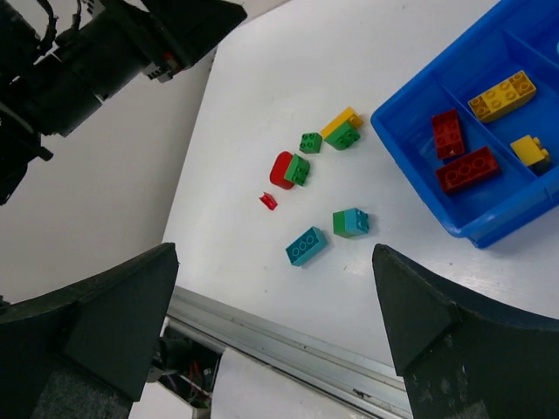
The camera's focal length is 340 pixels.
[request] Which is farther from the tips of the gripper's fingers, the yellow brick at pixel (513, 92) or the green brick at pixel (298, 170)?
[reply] green brick
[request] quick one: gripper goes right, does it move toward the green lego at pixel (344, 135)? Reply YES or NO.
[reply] YES
